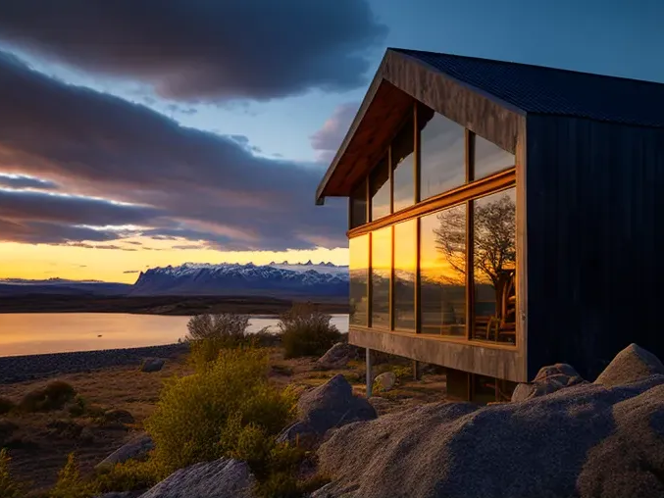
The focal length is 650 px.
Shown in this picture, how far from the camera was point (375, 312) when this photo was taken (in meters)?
12.7

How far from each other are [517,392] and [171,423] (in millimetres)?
3565

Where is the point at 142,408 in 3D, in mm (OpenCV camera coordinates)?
(-3892, 3277, 13295)

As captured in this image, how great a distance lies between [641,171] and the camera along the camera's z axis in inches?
307

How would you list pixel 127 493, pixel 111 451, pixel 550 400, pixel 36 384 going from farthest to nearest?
pixel 36 384, pixel 111 451, pixel 127 493, pixel 550 400

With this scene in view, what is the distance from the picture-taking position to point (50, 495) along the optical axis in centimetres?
609

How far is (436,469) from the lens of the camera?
410cm

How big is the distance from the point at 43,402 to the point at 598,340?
35.8 feet

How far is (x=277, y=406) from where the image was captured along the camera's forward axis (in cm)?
714

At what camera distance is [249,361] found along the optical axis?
27.3ft

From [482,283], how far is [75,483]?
5441 millimetres

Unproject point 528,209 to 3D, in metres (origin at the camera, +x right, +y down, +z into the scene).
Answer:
(2.17, -0.44, 7.25)

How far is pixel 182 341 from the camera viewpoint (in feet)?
114

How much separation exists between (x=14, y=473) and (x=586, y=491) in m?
7.72

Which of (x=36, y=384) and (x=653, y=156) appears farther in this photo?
(x=36, y=384)

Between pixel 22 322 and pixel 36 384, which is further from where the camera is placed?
pixel 22 322

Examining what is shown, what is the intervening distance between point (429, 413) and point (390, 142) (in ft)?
25.1

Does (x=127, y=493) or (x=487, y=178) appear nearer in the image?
(x=127, y=493)

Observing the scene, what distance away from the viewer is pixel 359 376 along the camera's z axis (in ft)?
51.0

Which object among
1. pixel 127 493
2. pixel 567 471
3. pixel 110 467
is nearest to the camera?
pixel 567 471

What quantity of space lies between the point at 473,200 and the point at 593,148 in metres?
1.74

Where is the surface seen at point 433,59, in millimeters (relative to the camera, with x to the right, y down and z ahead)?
(1542, -2899, 9984)

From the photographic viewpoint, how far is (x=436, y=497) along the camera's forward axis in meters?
3.89
